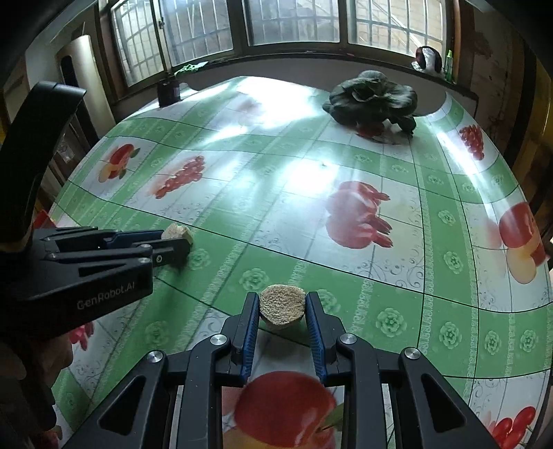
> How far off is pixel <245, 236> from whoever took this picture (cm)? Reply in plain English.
Looks like 17.6cm.
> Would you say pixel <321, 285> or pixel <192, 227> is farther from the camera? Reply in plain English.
Pixel <192, 227> is deeper.
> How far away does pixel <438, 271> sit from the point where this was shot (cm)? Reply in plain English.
About 13.7cm.
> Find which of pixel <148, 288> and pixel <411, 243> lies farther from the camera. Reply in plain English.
Looks like pixel <411, 243>.
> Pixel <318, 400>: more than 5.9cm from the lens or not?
yes
